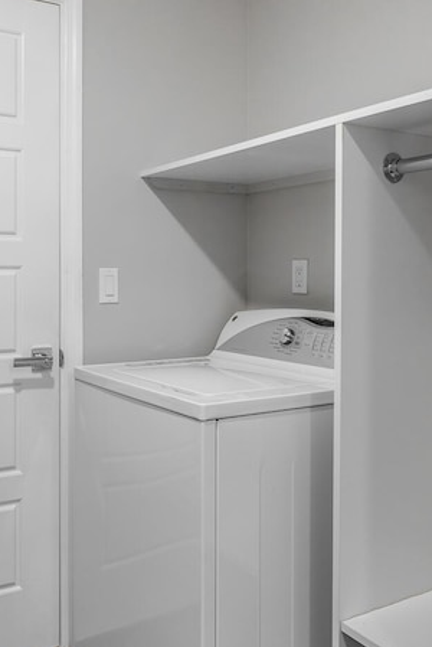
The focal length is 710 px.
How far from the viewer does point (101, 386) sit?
2.09m

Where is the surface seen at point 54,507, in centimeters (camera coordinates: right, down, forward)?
(-54, 61, 234)

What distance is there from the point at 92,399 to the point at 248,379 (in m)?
0.48

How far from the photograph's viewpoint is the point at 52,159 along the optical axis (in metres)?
2.25

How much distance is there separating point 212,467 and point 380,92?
49.1 inches

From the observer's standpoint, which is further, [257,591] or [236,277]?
[236,277]

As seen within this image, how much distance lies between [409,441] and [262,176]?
3.46 feet

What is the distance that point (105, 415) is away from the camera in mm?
2071

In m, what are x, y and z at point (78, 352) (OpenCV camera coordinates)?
(-0.46, 0.09, 2.32)

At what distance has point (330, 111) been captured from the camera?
2.34 m

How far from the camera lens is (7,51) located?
2144mm

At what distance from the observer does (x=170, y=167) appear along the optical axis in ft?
7.44

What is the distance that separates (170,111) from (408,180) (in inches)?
41.4

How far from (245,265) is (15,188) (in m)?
0.96

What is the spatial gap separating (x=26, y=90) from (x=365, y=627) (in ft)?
5.85

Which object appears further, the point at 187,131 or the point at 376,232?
the point at 187,131

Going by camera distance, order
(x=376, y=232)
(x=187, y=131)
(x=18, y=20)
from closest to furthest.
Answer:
(x=376, y=232)
(x=18, y=20)
(x=187, y=131)

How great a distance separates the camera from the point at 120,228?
7.86 feet

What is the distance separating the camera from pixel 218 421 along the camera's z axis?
1.65 meters

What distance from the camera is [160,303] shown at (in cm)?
251

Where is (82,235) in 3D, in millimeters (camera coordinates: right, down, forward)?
(-445, -294, 2306)

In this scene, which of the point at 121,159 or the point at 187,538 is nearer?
the point at 187,538

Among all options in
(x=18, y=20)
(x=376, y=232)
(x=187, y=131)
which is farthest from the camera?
(x=187, y=131)
